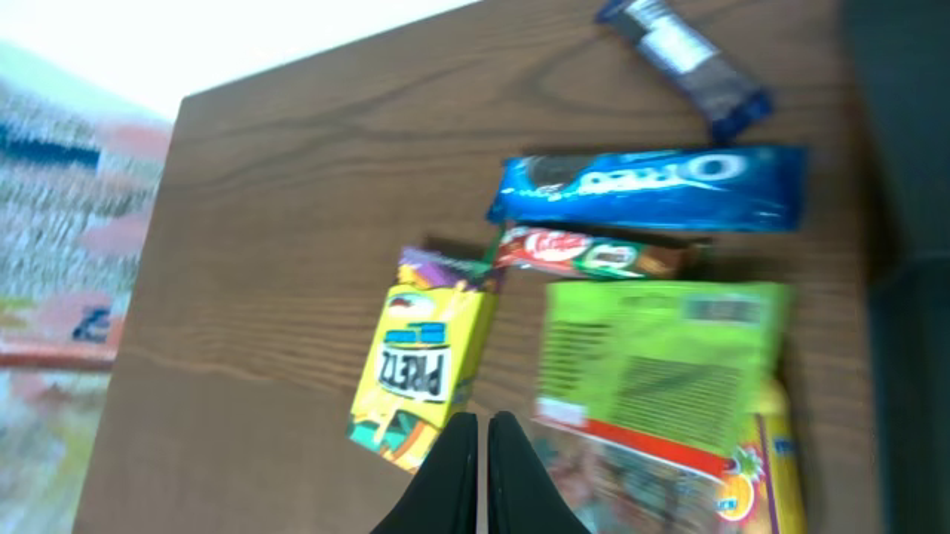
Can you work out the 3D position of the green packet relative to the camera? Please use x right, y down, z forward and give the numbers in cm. (9.6, 4.3, 25.4)
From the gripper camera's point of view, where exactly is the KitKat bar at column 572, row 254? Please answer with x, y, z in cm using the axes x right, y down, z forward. (5.9, -0.9, 30.7)
